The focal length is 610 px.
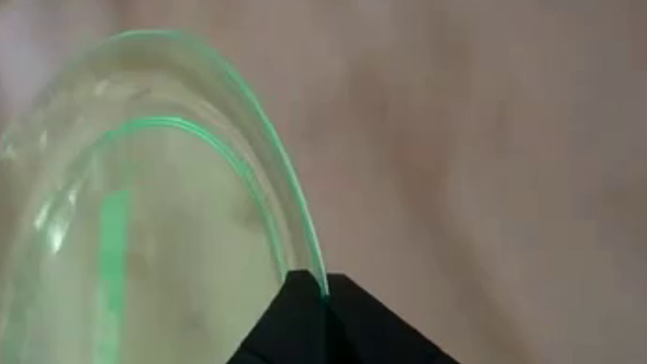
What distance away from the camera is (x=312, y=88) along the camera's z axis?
0.311 meters

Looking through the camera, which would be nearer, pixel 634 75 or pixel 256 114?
pixel 634 75

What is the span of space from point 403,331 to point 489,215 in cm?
16.6

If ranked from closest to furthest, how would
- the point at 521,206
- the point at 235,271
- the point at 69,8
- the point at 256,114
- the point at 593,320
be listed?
1. the point at 593,320
2. the point at 521,206
3. the point at 235,271
4. the point at 256,114
5. the point at 69,8

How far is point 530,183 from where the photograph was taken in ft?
0.775

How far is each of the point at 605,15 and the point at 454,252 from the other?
0.114m

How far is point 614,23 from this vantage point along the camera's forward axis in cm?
24.9

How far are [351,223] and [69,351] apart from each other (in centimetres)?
17.2

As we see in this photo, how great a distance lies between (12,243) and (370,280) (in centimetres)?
25.8

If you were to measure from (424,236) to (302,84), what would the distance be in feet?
0.369

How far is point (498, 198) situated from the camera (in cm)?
23.9

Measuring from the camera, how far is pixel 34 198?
385mm

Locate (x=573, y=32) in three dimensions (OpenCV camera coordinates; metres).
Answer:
(0.101, -0.061, 0.256)

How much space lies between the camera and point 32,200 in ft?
1.263

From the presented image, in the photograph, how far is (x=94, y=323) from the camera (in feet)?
1.019

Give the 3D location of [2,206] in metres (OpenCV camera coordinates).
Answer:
(-0.224, 0.017, 0.403)

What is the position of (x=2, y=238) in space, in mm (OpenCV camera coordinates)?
(-215, 37, 387)

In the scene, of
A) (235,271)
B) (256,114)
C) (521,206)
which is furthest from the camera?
(256,114)

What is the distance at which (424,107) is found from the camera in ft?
0.898

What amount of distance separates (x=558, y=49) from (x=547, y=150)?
1.82 inches

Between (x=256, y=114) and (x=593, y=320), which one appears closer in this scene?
(x=593, y=320)

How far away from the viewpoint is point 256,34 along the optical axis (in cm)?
35.2
